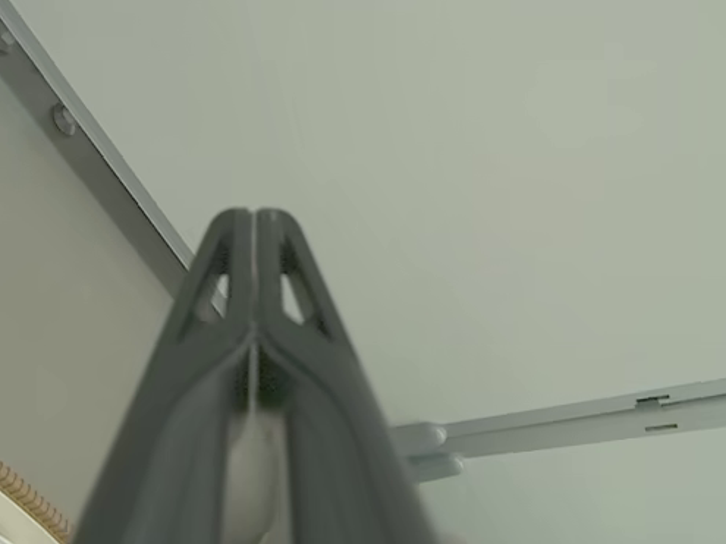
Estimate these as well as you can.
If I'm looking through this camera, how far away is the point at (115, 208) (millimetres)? I'd say 809 mm.
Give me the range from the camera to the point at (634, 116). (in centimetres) Its depth is about 64.9 cm.
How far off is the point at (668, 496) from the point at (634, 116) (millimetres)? They're about 578 mm apart.
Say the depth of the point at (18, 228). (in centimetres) Roughly 65.4 cm.
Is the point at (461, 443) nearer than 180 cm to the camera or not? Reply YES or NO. YES.
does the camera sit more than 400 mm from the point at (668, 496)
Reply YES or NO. YES.
